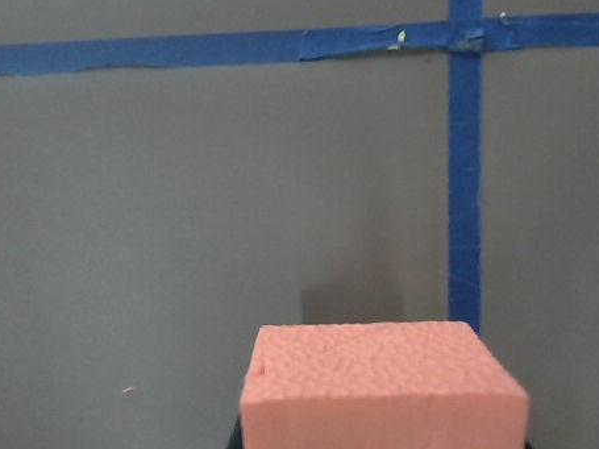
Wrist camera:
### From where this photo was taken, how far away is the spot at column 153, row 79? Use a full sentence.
The scene depth at the spot at column 153, row 79 is 194 mm.

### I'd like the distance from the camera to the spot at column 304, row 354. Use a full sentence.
The estimated depth of the spot at column 304, row 354 from the camera is 138 mm.

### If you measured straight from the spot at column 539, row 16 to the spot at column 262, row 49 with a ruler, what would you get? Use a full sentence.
Measured point to point, the spot at column 539, row 16 and the spot at column 262, row 49 are 83 mm apart.

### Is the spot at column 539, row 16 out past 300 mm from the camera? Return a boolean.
false

